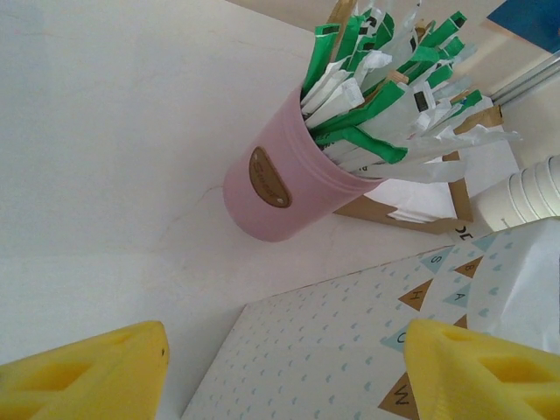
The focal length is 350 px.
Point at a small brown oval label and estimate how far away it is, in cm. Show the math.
Location: (267, 183)
Edge pixels: (251, 155), (281, 207)
Apparent size = sqrt((281 - 251)^2 + (207 - 155)^2) = 60 px
Actual size: about 5.3 cm
Depth = focal length * actual size / apparent size = 350 * 5.3 / 60 = 30.9 cm
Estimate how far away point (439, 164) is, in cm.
20.1
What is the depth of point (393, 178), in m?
0.227
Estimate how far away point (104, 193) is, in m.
0.308
